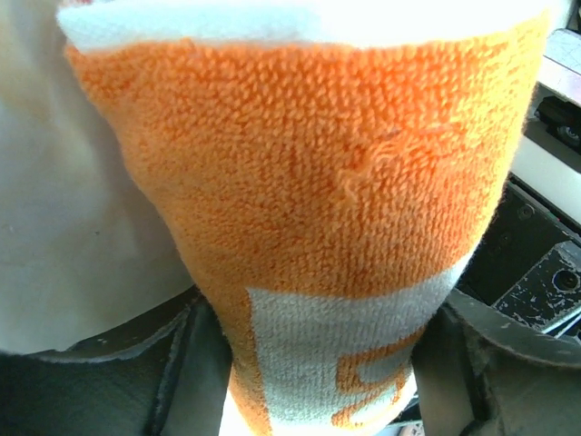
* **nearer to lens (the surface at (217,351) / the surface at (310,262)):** The surface at (310,262).
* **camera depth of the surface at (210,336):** 10.6 centimetres.
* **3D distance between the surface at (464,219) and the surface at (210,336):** 7.1 centimetres.
